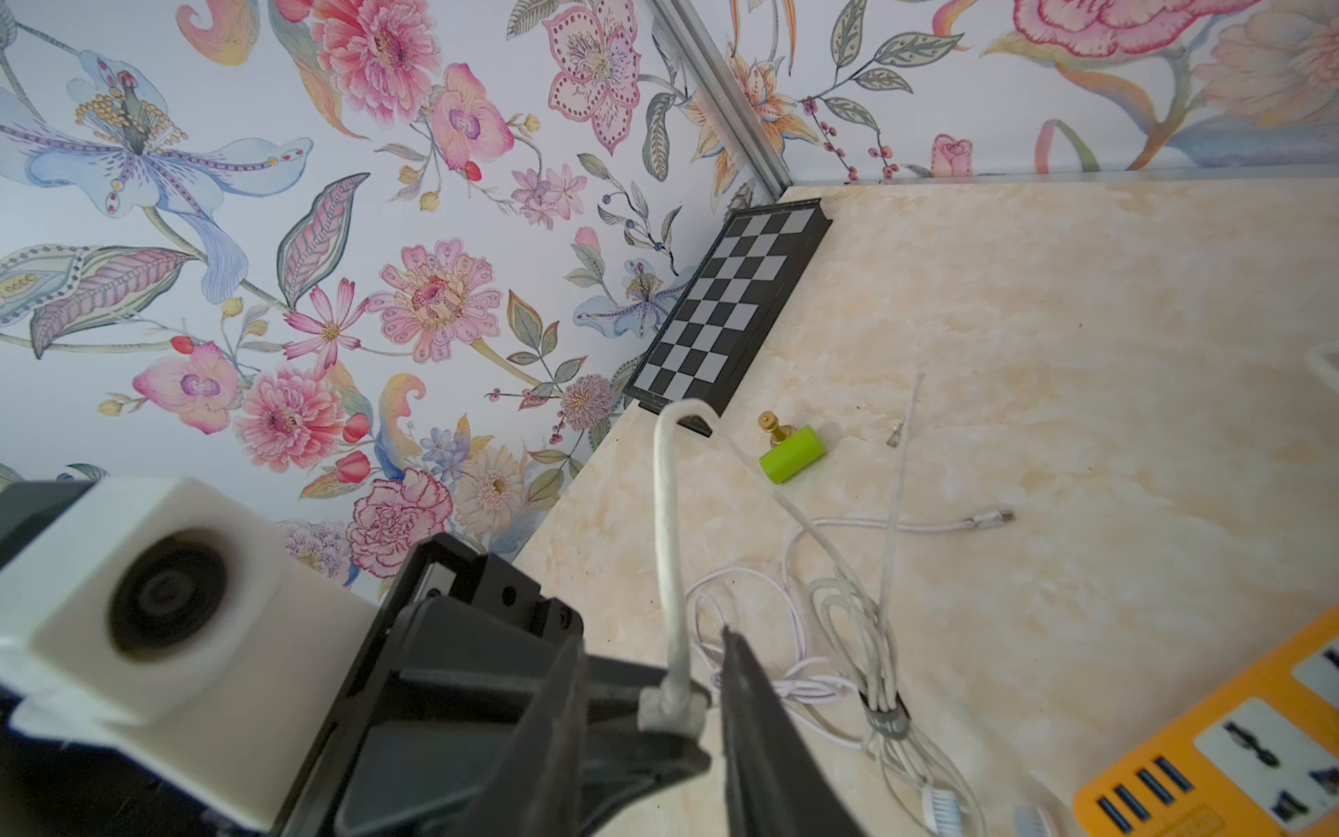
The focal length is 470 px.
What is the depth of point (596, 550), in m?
0.593
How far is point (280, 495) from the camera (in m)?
0.579
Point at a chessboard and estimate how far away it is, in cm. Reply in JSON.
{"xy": [708, 341], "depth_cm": 59.8}
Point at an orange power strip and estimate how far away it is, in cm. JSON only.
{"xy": [1178, 789], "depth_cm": 21.2}
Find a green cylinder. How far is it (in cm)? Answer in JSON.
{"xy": [797, 451], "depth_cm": 44.3}
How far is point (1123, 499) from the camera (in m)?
0.294
